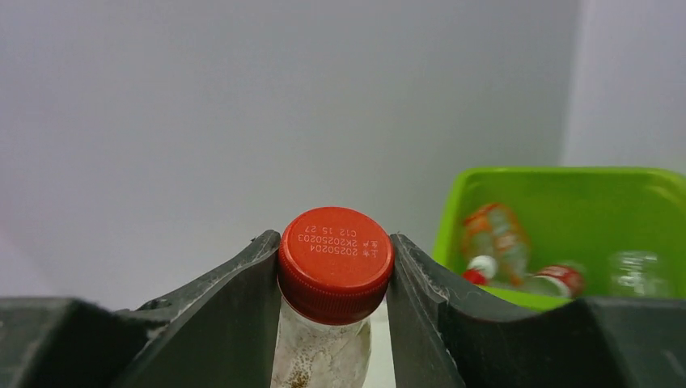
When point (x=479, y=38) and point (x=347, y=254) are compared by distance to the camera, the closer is point (x=347, y=254).
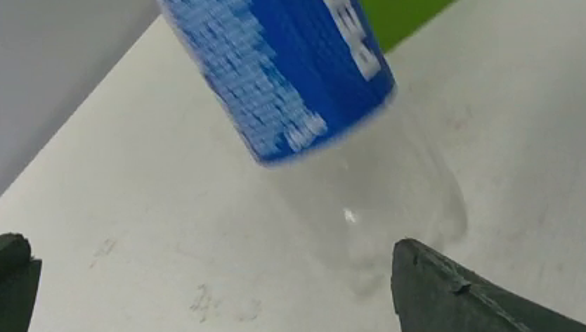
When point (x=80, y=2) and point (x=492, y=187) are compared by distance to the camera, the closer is point (x=492, y=187).
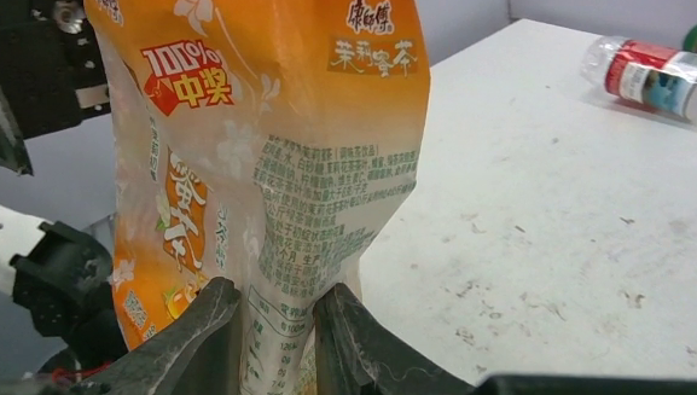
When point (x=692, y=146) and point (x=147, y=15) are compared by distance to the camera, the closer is point (x=147, y=15).
